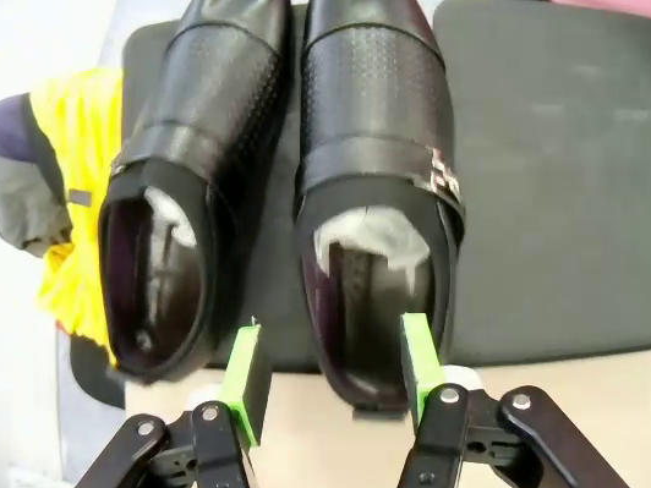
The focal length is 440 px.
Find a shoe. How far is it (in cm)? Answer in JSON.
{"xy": [379, 209], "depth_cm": 18.0}
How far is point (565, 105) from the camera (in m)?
0.26
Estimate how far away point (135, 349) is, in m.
0.23
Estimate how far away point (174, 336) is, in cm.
25.8
